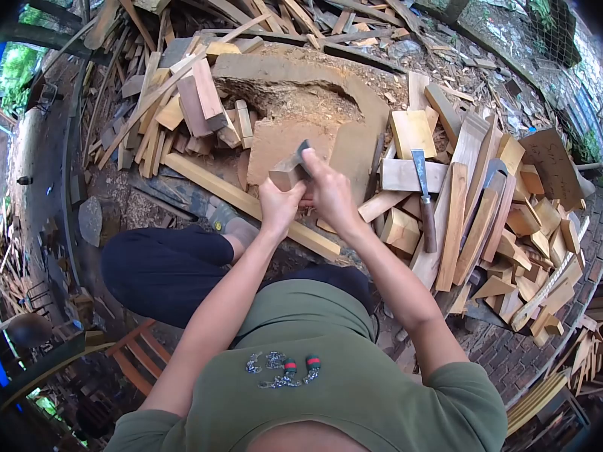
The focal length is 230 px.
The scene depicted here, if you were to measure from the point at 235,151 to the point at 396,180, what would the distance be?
1.485 ft

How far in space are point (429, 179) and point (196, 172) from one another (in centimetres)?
63.7

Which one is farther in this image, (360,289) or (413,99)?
(413,99)

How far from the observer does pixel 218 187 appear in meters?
0.61

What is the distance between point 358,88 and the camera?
1.539ft

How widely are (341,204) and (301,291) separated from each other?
150 millimetres

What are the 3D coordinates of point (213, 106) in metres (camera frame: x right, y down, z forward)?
(-0.202, -0.276, 0.453)

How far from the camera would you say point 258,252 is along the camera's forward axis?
34.9 cm

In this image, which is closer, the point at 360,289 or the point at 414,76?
the point at 360,289

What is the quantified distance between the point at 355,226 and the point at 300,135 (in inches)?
9.63

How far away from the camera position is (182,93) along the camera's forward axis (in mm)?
457

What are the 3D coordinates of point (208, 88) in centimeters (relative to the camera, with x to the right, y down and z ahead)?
(-22.4, -33.5, 46.0)

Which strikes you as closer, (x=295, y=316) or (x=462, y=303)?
(x=295, y=316)

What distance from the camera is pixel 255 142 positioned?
18.94 inches

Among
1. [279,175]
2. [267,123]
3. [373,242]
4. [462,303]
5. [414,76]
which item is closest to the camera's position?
[373,242]

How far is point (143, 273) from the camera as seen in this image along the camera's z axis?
282 mm

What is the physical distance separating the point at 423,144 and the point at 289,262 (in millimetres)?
980

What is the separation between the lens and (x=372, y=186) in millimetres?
613

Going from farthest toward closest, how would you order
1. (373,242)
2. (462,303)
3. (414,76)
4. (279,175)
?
(462,303) > (414,76) > (279,175) > (373,242)

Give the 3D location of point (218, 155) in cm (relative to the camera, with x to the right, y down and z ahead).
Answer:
(-25.2, -21.6, 65.1)

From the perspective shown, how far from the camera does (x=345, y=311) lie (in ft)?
1.21

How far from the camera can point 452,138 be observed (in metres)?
0.54

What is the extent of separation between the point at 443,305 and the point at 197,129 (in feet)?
2.83
